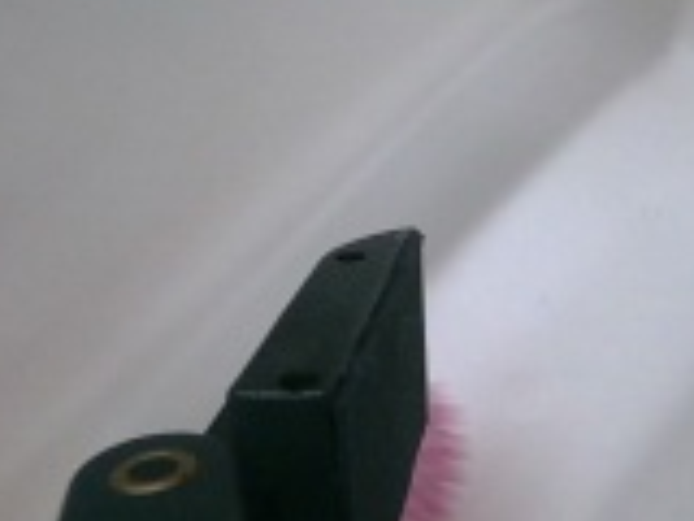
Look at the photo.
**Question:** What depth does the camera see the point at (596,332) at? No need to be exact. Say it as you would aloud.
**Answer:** twenty-four centimetres

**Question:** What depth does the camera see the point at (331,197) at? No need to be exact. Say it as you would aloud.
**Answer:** twenty-six centimetres

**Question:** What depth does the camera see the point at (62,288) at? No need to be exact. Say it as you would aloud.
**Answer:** twenty-two centimetres

